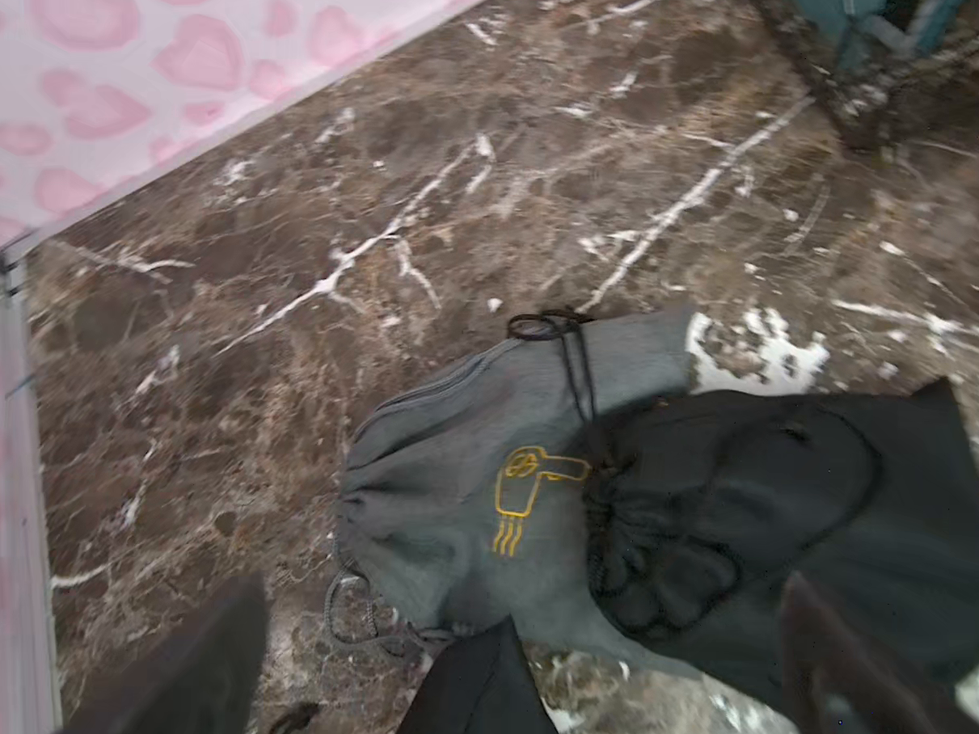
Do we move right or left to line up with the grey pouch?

left

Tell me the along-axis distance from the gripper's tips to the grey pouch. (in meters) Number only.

0.153

